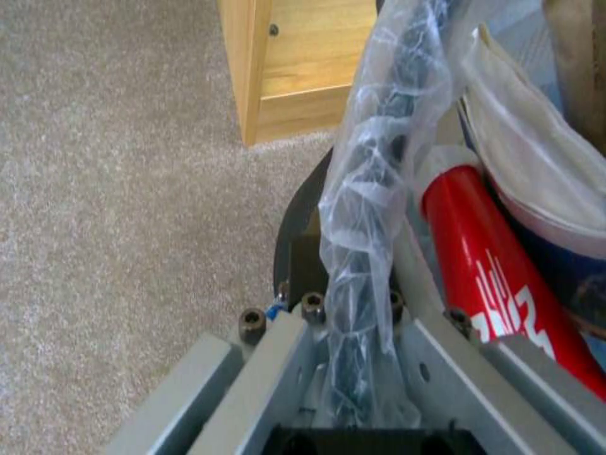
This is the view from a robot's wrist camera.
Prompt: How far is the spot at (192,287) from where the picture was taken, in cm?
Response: About 40.0 centimetres from the camera.

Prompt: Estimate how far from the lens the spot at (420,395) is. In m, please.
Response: The spot at (420,395) sits about 0.091 metres away.

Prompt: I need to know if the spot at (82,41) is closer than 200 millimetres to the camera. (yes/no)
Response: no

